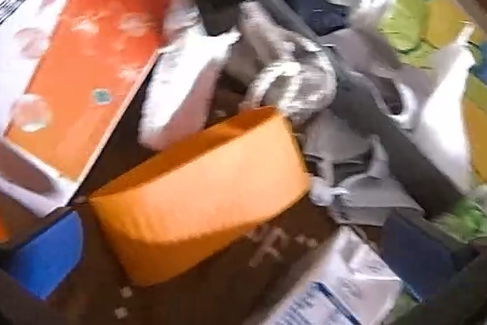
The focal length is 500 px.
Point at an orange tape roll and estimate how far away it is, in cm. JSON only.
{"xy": [200, 198], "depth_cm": 18.6}
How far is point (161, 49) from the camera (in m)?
0.202
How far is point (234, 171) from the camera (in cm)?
19.4
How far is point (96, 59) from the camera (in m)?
0.183
